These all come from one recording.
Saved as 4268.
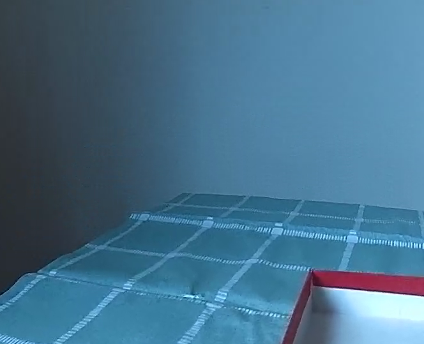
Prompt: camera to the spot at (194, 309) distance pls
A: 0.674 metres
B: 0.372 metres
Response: B

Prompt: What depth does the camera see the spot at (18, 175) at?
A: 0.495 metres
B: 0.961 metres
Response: B

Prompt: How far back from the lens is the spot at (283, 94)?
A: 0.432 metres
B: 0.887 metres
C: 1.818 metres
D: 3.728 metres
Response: B

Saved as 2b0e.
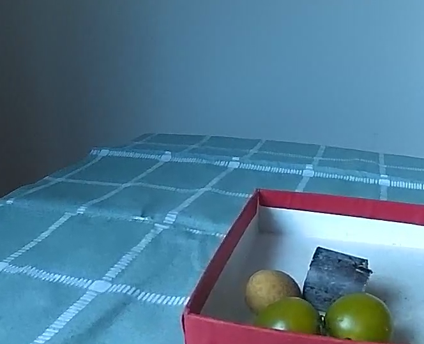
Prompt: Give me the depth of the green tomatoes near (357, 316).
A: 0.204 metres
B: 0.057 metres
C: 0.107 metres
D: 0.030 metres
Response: A

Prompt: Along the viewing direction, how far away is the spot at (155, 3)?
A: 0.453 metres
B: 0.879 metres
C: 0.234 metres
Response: B

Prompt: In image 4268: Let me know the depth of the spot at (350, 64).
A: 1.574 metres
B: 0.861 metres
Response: B

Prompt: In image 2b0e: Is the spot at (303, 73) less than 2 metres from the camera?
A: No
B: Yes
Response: B

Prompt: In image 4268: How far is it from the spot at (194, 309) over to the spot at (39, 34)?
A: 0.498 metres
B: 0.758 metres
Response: B

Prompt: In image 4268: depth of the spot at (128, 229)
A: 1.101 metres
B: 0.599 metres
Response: B

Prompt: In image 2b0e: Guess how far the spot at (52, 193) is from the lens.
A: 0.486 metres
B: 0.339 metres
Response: A

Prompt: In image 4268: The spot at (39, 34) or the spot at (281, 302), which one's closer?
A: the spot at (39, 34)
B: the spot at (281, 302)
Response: B

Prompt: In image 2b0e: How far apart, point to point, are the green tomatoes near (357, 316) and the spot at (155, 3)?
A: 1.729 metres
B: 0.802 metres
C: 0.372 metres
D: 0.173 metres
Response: B

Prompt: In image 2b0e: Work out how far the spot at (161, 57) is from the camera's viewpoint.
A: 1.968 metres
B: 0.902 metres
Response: B

